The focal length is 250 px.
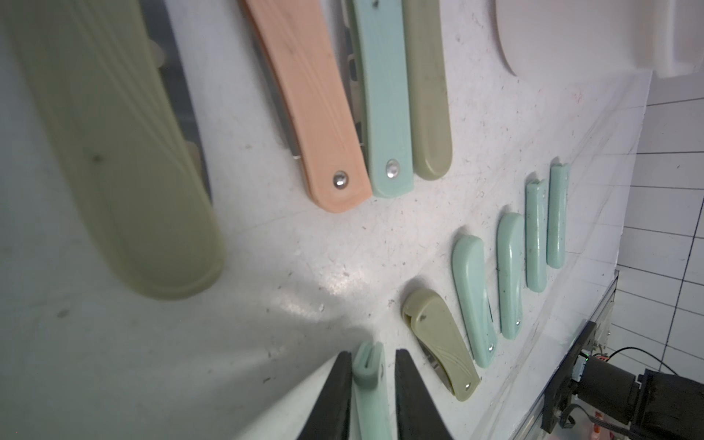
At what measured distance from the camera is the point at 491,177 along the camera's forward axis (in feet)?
0.510

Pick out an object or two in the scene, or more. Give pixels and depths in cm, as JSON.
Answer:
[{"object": "mint knife", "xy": [367, 377], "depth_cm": 9.6}, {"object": "speckled marble table", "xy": [266, 266], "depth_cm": 8.0}]

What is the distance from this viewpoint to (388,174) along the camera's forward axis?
0.311 ft

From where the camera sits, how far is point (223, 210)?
0.070 m

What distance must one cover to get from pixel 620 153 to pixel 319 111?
1.656ft

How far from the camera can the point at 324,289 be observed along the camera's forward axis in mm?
95

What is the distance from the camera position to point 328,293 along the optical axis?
96 mm

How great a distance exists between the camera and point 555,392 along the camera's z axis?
0.329 metres

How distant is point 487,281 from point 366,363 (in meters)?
0.114

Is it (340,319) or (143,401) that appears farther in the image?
(340,319)

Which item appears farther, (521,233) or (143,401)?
(521,233)

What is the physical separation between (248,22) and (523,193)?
0.197m

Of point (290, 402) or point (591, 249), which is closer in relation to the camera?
point (290, 402)

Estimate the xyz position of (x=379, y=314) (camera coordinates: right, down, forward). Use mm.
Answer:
(7, 41, 115)

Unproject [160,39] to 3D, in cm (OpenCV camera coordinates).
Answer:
(-4.4, -3.6, 5.3)

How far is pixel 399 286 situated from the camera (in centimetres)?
12.0

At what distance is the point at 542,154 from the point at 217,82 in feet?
0.741

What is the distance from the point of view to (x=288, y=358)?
0.296ft
